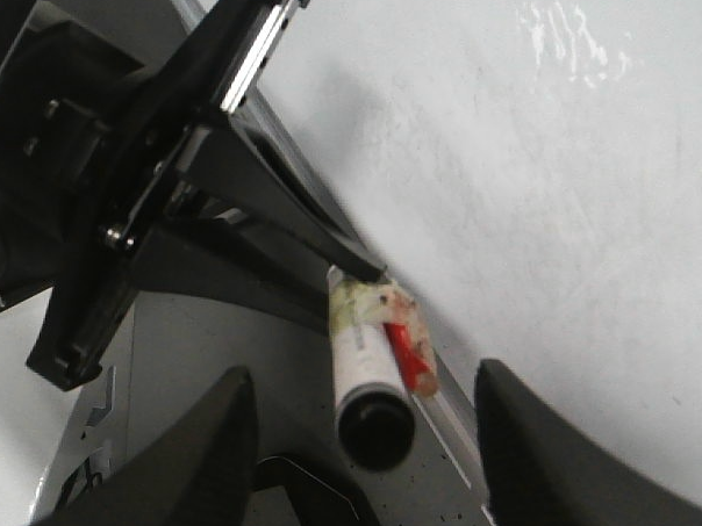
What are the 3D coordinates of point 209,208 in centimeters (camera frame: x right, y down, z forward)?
(-5.0, -1.9, 20.2)

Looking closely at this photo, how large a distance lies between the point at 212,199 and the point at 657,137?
0.149m

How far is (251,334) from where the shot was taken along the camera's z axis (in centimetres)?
128.9

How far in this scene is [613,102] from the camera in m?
0.190

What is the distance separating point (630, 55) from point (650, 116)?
0.072 ft

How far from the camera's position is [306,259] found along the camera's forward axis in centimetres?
19.6

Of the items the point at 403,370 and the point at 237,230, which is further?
the point at 237,230

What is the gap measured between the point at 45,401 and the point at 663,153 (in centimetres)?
43.3

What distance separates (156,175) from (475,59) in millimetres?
134

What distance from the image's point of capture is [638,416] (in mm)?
190

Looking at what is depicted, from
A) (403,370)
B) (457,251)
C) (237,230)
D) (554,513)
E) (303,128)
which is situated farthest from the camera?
(303,128)

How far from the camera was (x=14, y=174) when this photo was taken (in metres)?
0.182

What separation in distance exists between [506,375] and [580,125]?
129 mm

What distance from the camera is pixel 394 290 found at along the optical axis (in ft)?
0.546

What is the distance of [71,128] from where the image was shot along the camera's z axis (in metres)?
0.169

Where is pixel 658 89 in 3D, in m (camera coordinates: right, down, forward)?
(0.097, -0.055, 0.179)

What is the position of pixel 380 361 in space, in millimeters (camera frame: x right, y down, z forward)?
(6, 21, 122)

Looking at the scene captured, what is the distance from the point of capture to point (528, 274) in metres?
0.217

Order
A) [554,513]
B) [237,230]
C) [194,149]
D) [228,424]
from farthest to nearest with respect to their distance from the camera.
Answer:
1. [237,230]
2. [194,149]
3. [228,424]
4. [554,513]

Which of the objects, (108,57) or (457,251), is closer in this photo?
(108,57)

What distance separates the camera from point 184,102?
7.13 inches

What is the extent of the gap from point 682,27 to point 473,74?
78 millimetres

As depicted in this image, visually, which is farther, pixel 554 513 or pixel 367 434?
pixel 367 434
